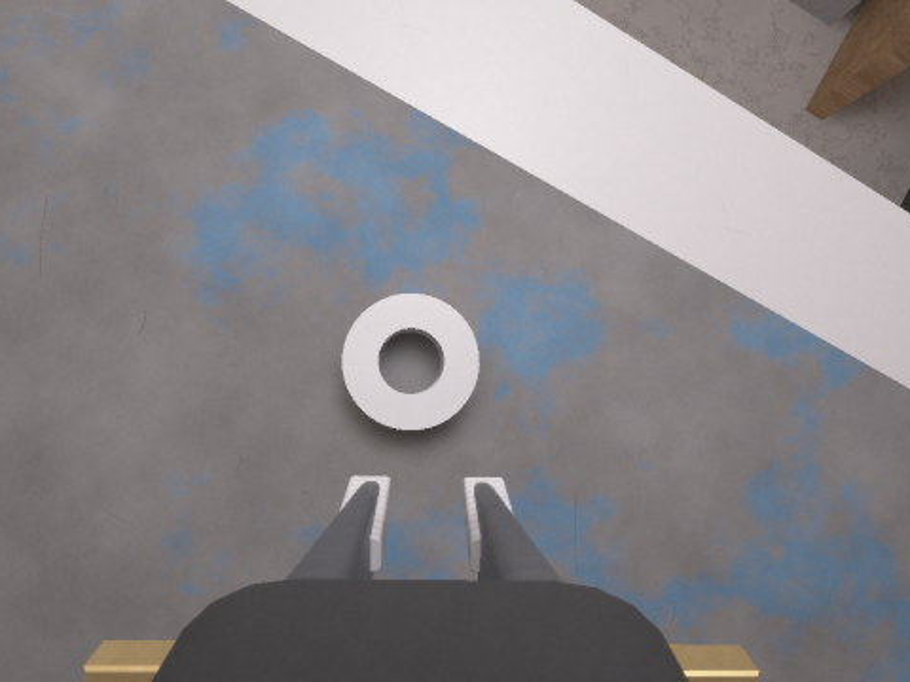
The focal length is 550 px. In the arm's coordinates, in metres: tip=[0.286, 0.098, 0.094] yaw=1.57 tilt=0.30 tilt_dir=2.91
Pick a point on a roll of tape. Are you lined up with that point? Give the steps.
Roll of tape: pixel (410, 319)
Where the gripper would land: (410, 442)
Gap right in the image ≈ -0.001 m
Gap up in the image ≈ 0.061 m
Image right, in the arm's axes = (cos(yaw), sin(yaw)) = (cos(1.57), sin(1.57)) = (0.001, 1.000)
Image up, in the arm's axes = (-sin(yaw), cos(yaw)) = (-1.000, 0.001)
Move = gap right × image right + gap up × image up = -0.001 × (0.001, 1.000) + 0.061 × (-1.000, 0.001) = (-0.061, -0.001) m
Goal = tip + move = (0.286, 0.098) + (-0.061, -0.001) = (0.225, 0.097) m
Distance to move = √((-0.061)² + (-0.001)²) = 0.061 m
Lined up (within 0.02 m)? 0.061 ≥ 0.02, so no
